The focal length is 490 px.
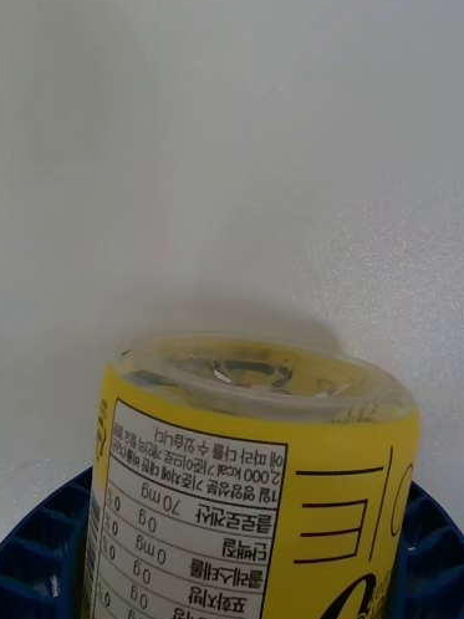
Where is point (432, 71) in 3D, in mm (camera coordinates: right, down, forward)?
(49, -58, 120)

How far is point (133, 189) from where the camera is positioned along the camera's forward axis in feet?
0.42

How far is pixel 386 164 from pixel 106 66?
7.5cm

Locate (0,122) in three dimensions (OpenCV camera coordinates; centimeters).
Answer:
(-6.0, -4.8, 12.7)

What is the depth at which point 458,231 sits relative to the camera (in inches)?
4.75

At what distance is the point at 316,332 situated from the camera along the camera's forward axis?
4.92 inches

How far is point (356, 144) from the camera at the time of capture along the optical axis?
123 millimetres

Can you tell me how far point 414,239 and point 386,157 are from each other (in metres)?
0.02

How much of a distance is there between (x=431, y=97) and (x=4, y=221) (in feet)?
0.37

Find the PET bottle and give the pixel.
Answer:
(251, 518)

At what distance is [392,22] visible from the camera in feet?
0.39

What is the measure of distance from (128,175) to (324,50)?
0.06 meters

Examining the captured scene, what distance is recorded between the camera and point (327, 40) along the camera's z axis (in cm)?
12.2

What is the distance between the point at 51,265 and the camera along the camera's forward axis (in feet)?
0.43

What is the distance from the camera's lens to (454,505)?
0.12 m
